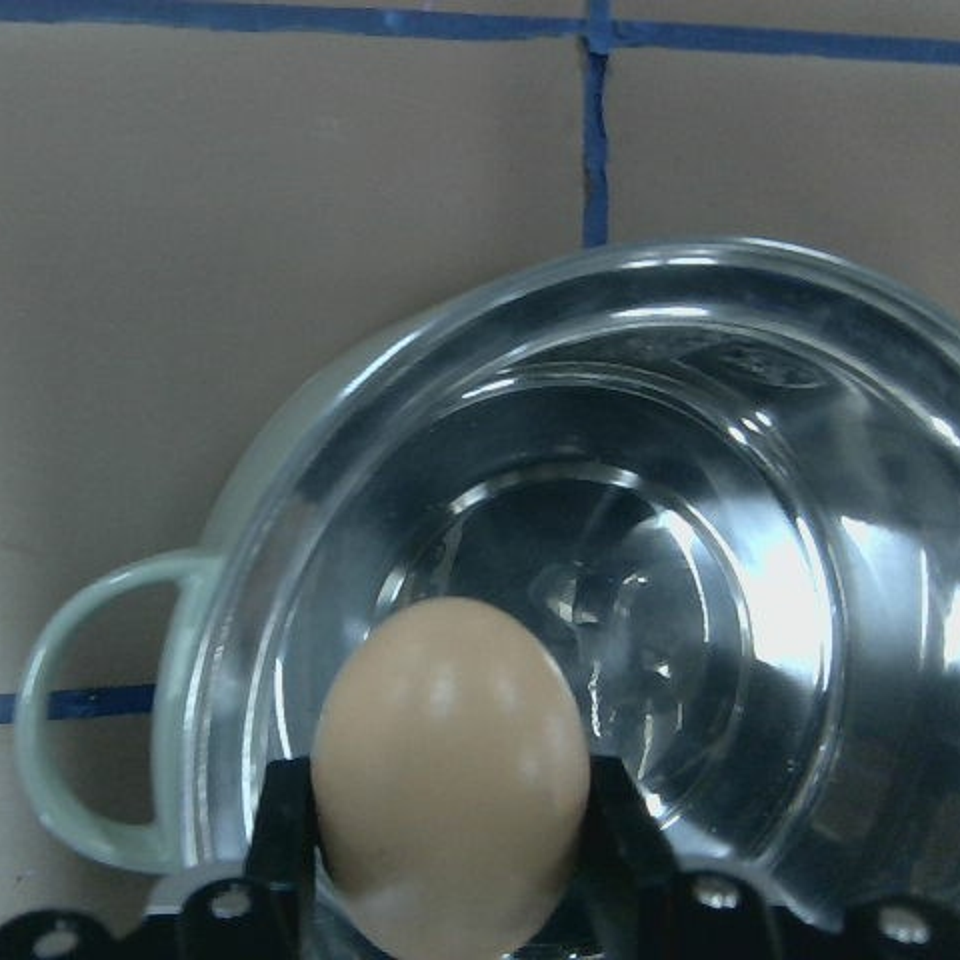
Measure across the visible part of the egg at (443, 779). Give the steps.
Physical size ≈ 4.2 cm
Edge pixels: (313, 779), (587, 779)
Size in pixels = 587 − 313 = 274 px
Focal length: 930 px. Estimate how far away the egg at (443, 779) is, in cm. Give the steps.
Depth = focal length × physical size / size in pixels = 930 × 4.2 / 274 = 14.3 cm
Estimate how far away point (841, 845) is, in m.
0.287
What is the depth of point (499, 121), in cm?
33.9
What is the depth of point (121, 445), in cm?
32.1
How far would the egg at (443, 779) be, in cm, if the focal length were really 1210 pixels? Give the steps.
Depth = focal length × physical size / size in pixels = 1210 × 4.2 / 274 = 18.5 cm
